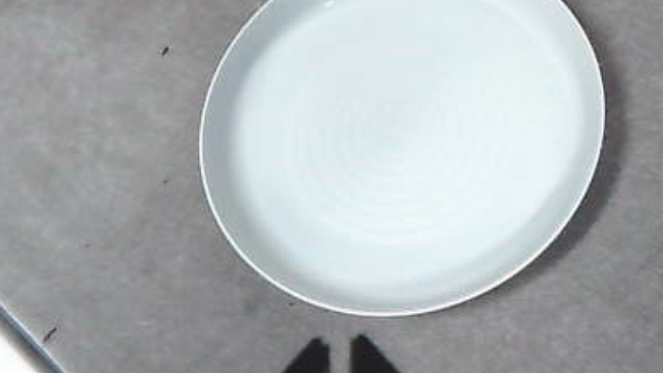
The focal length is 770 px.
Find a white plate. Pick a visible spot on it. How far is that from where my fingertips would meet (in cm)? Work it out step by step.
Where the fingertips would meet: at (341, 362), depth ≈ 12.3 cm
White plate: at (403, 113), depth ≈ 36.4 cm
Forward = object depth − fingertip depth = 36.4 − 12.3 = 24.1 cm
Right of the fingertips ≈ 3.1 cm
Down from the fingertips ≈ -6.1 cm
Total distance = √(forward² + right² + down²) = √(24.1² + 3.1² + (-6.1)²) = 25.1 cm
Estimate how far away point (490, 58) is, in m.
0.362
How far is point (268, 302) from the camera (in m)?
0.352
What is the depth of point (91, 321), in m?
0.372
